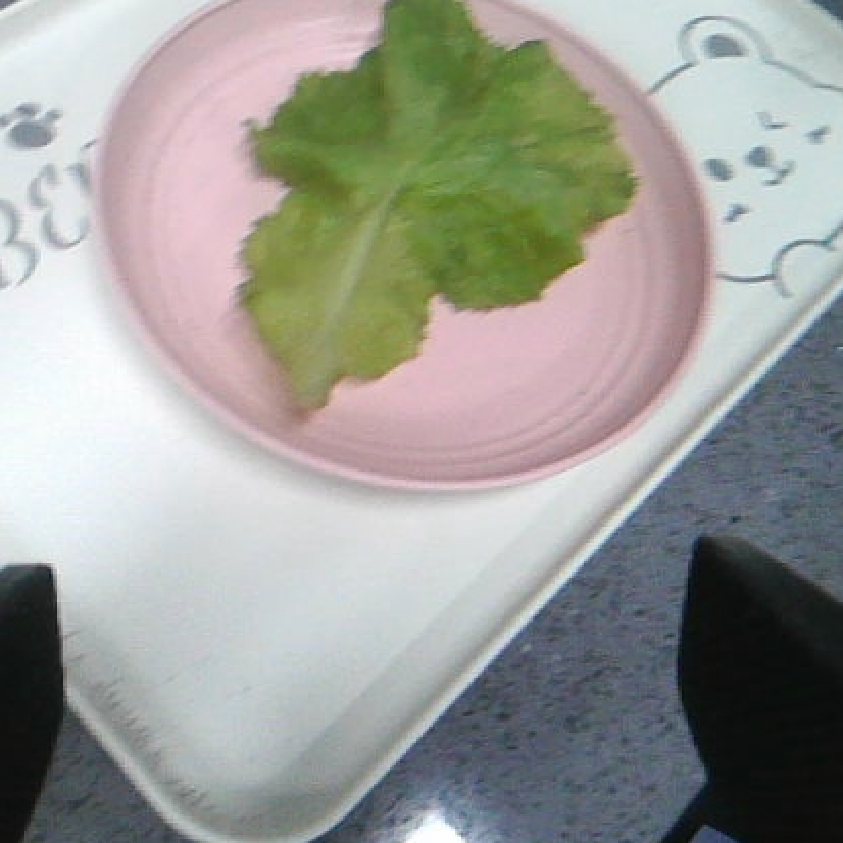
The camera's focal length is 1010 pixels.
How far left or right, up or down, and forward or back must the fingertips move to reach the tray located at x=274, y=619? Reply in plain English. In gripper coordinates, the offset from the fingertips to the tray located at x=274, y=619 is 2.3 centimetres left, 9.8 centimetres down and 13.5 centimetres forward.
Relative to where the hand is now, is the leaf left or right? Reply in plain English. To line up with the leaf, the gripper must shift right.
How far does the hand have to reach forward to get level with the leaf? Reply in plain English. The along-axis distance from the fingertips to the leaf works out to 22.6 centimetres.
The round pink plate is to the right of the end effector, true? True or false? True.
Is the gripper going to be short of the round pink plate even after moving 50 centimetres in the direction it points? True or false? False.
